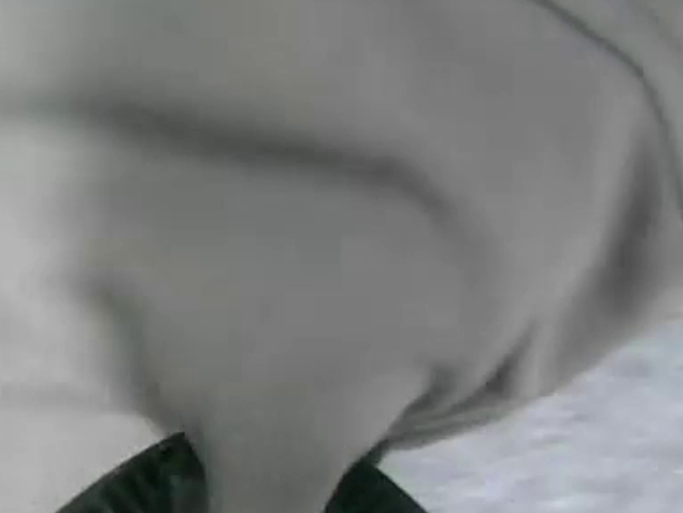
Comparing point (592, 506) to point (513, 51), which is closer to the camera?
point (513, 51)

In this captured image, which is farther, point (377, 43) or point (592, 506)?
point (592, 506)

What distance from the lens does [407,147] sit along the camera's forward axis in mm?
124

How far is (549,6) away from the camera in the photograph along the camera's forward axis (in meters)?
0.120

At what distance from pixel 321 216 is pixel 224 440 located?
0.040 metres

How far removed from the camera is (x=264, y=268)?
0.131 meters

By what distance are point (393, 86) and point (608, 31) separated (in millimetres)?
31

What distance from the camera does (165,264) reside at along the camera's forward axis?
0.131m

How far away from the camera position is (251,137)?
0.414 feet

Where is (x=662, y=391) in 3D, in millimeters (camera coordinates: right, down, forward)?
(56, 24, 142)

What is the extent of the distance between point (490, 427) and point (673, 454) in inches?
1.39

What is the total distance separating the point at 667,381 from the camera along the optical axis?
14.2cm

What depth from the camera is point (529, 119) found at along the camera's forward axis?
0.404ft

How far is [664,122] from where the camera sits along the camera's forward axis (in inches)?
4.77

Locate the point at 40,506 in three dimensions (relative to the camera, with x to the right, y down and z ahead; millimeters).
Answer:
(-56, 46, 145)

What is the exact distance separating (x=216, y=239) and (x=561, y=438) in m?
0.071

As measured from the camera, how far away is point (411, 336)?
130 millimetres

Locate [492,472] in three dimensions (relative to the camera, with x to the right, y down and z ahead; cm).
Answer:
(2.8, 4.0, 14.7)

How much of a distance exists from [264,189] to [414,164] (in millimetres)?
24

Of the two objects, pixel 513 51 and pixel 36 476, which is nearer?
pixel 513 51

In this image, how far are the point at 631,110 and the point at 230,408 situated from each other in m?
0.077
